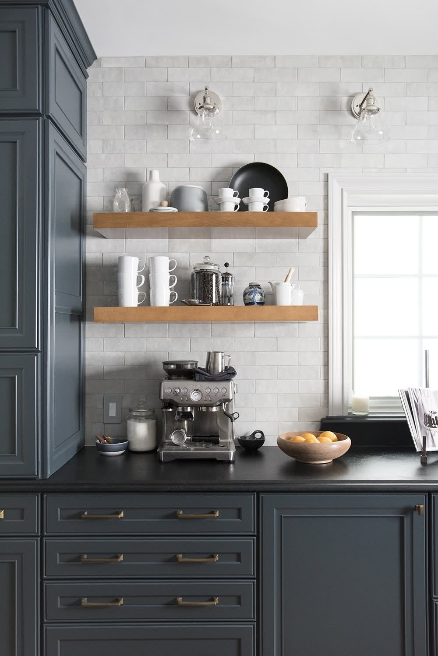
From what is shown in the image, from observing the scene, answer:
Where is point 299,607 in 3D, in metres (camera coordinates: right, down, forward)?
(0.31, 1.07, 1.77)

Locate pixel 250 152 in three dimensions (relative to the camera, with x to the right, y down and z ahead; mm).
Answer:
(163, -910, 2404)

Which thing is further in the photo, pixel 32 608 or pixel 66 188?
pixel 66 188

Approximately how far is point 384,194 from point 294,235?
0.55 m

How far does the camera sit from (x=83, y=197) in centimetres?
235

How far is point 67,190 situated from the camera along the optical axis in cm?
210

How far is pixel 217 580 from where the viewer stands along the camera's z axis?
1.78 metres

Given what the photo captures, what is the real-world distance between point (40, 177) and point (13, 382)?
808 mm

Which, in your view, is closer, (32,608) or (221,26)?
(32,608)

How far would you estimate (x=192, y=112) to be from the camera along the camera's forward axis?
7.90 feet

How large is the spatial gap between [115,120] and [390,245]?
1607 millimetres

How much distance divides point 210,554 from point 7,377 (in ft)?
3.42

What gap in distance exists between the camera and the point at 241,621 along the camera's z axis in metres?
1.78

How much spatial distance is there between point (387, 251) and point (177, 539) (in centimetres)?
182

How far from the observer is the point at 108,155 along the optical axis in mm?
2402

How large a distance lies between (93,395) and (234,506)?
1.00m

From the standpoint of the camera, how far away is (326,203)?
7.88ft

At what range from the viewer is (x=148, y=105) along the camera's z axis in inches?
94.7

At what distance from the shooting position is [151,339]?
2.40m

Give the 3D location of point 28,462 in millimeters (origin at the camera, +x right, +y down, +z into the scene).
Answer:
(-740, 523, 1798)
